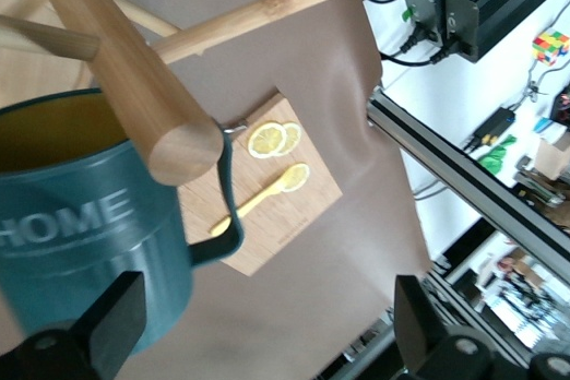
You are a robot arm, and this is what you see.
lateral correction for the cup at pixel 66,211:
left
